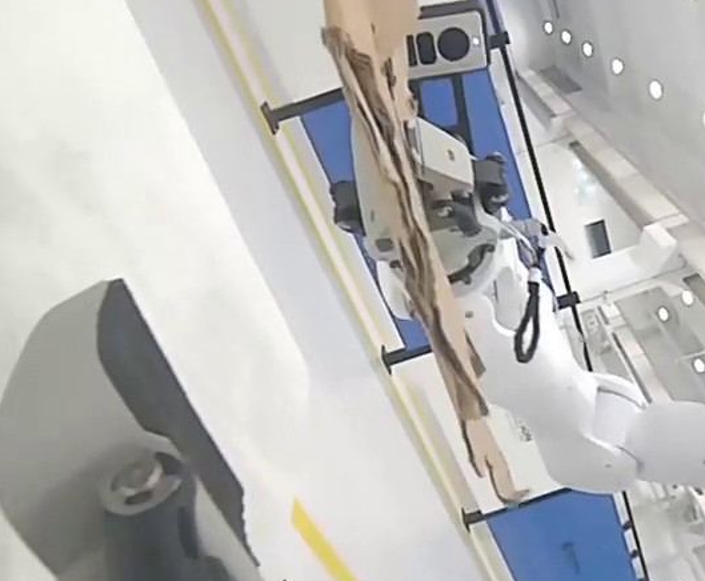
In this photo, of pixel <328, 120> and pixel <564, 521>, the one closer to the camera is pixel <328, 120>.
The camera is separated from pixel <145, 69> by 0.60 m.
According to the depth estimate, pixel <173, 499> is 0.08 m from the camera.
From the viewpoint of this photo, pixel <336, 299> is 3.45 m away.
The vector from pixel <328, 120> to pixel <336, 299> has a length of 0.91 m.
